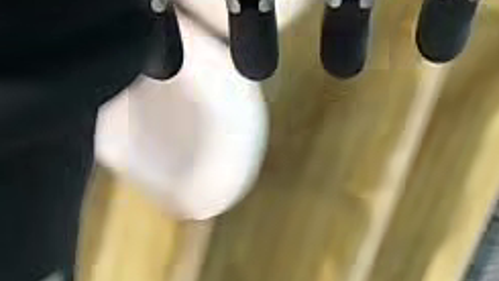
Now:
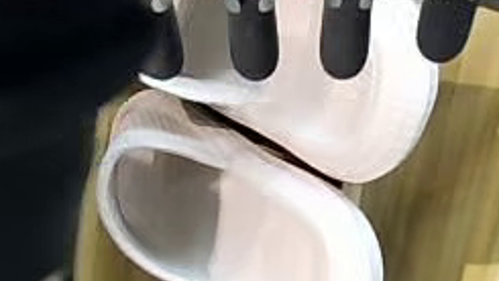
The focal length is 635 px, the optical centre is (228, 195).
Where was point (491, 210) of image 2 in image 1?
[391, 106]
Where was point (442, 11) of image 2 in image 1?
on the gripper
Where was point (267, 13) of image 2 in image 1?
on the gripper
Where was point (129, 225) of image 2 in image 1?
hidden
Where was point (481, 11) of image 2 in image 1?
out of view
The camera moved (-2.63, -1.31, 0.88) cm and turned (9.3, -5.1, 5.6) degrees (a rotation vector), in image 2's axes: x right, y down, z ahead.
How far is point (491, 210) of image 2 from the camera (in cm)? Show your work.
In image 1: (391, 106)
Lens distortion: small
Corrected for the turn = (391, 106) rotated by (-9.3, 5.1, -5.6) degrees = (446, 190)
Shift in x = 446 − 491 = -45 px
Pixels from centre = 446 − 228 = 218 px
Depth = (focal length × move right − pixels from centre × move ahead) ÷ shift = (635 × (-2.63) − 218 × 0.88) ÷ (-45) = (-1670.05 − 191.84) ÷ (-45) = -1861.89 ÷ (-45) = 41.4 cm
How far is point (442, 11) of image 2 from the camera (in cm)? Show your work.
In image 1: it moves with the camera, so can't triangulate
Estimated depth ≈ 15.3 cm
